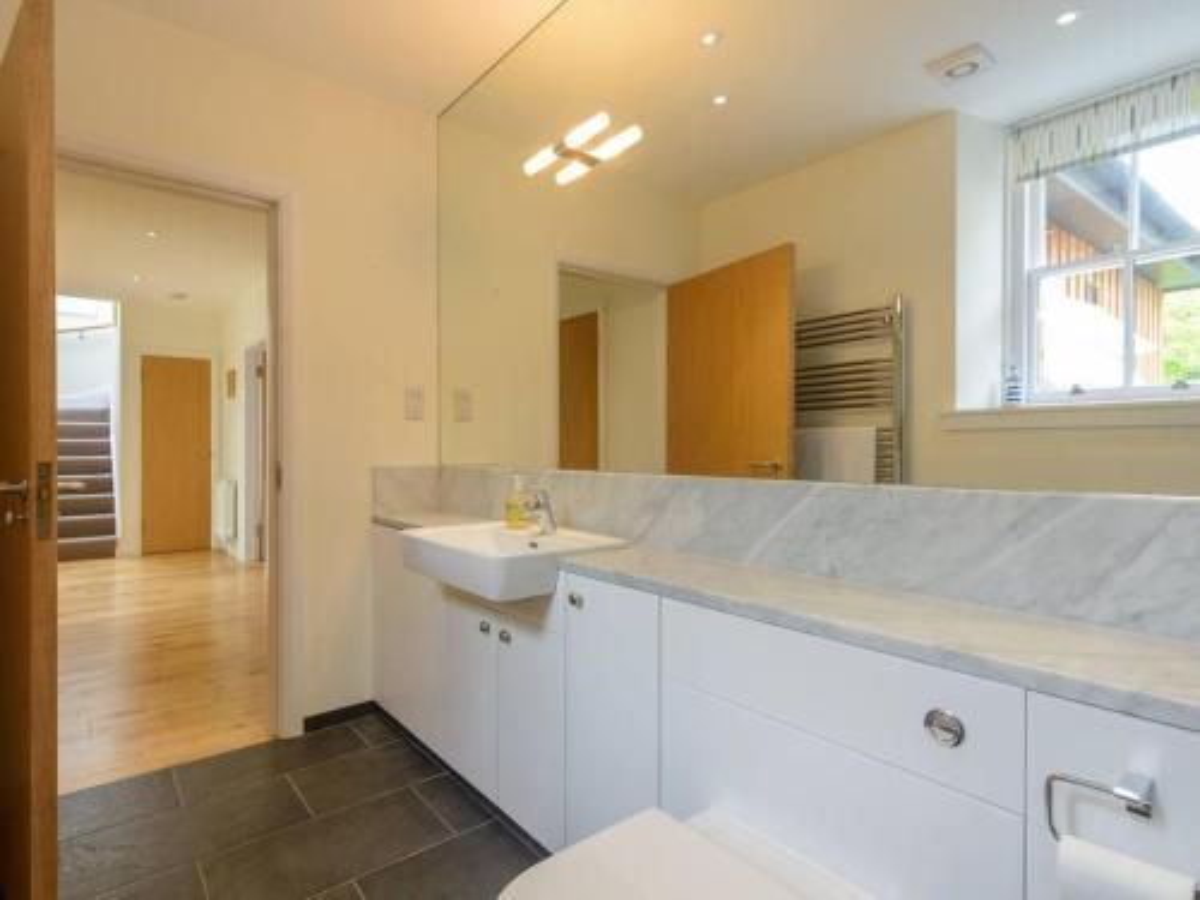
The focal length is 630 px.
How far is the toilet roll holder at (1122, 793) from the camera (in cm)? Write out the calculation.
Edge pixels: (1044, 806), (1154, 806)
Actual size: about 11.6 cm
Size in pixels = 1154 - 1044 = 110 px
Distance = focal length * actual size / size in pixels = 630 * 11.6 / 110 = 66.4 cm
